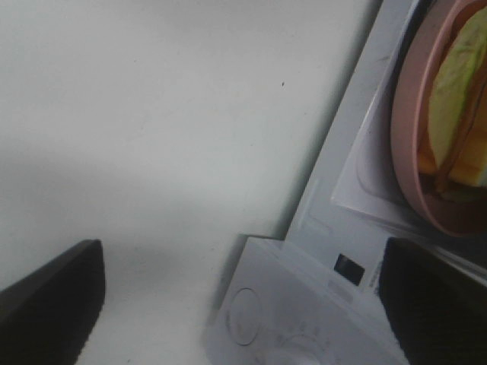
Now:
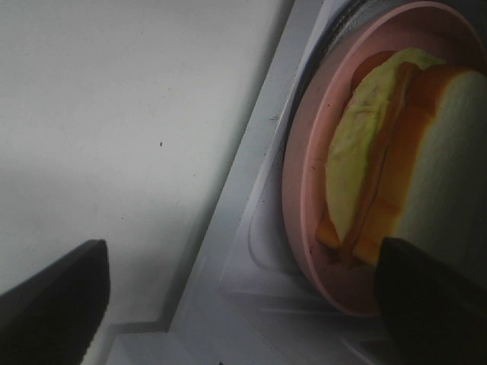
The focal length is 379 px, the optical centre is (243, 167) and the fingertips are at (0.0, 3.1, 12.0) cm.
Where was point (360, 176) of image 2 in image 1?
[459, 108]
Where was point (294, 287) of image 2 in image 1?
[393, 214]
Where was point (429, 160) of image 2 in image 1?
out of view
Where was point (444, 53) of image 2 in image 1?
out of view
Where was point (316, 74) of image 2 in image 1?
[428, 14]
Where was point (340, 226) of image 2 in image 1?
[438, 153]
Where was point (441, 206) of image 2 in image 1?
out of view
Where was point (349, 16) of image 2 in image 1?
out of view
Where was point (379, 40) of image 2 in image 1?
out of view
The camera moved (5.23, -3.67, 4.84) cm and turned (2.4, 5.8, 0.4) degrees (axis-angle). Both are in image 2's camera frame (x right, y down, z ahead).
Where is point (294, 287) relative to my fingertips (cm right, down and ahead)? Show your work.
Match in image 1: (393, 214)
Lens distortion: small
Without the rotation = (393, 214) rotated by (-2.4, -5.8, -0.4) degrees = (351, 227)
Disparity in y = 227 − 287 = -60 px
Pixels from centre = 227 − 167 = 60 px
Depth = (focal length × move down − pixels from centre × move ahead) / disparity = (379 × (-3.67) − 60 × 4.84) / (-60) = (-1390.93 − 290.4) / (-60) = -1681.33 / (-60) = 28.0 cm
Right of the camera = (x − centre x) × depth / focal length = (294 − 243) × 28.0 / 379 = 3.8 cm
Down from the camera = (y − centre y) × depth / focal length = (287 − 167) × 28.0 / 379 = 8.9 cm
From the fingertips = (right, down, depth) − fingertips = (3.8, 8.9, 28.0) − (0.0, 3.1, 12.0) = (3.8, 5.8, 16.0) cm
Between the fingers? no
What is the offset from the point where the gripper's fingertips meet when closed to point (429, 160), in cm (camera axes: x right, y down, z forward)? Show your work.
Match in image 1: out of view, so can't triangulate
Depth ≈ 24.1 cm
Right of the camera = (x − centre x) × depth / focal length = (429 − 243) × 24.1 / 379 = 11.8 cm
Down from the camera = (y − centre y) × depth / focal length = (160 − 167) × 24.1 / 379 = -0.4 cm
From the fingertips = (right, down, depth) − fingertips = (11.8, -0.4, 24.1) − (0.0, 3.1, 12.0) = (11.8, -3.5, 12.1) cm
Between the fingers? no
